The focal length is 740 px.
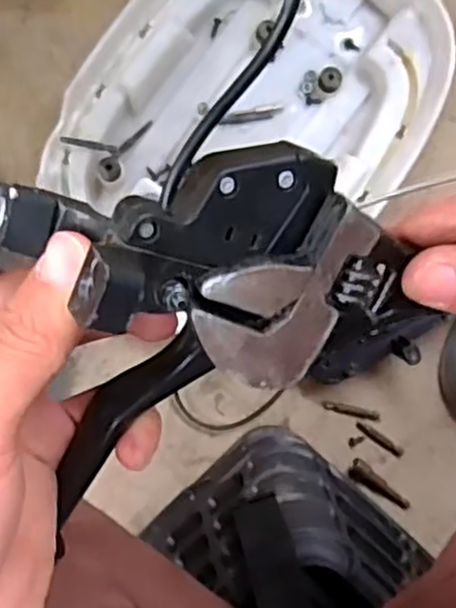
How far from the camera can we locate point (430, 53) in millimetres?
644

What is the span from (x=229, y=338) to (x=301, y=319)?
0.066ft

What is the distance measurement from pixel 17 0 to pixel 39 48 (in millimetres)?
46

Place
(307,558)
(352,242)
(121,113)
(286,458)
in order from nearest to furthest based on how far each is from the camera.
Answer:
(352,242) < (307,558) < (286,458) < (121,113)

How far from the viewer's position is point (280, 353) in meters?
0.204

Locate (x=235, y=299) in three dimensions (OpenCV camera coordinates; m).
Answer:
(0.002, -0.001, 0.195)

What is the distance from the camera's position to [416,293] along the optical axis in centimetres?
20.3

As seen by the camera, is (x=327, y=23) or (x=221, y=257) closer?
(x=221, y=257)

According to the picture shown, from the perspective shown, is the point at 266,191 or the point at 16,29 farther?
the point at 16,29

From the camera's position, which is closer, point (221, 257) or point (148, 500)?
point (221, 257)

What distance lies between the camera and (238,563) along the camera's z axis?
1.560ft

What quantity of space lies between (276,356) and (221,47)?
521 mm

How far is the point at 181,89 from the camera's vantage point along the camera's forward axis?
66.8 centimetres

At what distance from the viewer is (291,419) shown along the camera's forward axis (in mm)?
664

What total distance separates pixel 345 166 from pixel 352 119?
0.172 ft

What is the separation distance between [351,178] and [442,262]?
17.66 inches

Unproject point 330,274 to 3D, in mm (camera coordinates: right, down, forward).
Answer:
(27, -8, 198)

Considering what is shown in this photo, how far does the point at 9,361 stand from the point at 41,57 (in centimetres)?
55.3

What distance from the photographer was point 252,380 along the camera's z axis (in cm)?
20.6

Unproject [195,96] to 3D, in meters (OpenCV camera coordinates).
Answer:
(-0.029, -0.183, 0.663)

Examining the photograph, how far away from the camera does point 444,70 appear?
0.633m

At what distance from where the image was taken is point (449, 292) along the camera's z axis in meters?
0.201

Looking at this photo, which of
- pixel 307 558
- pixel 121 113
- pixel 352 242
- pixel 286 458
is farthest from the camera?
pixel 121 113
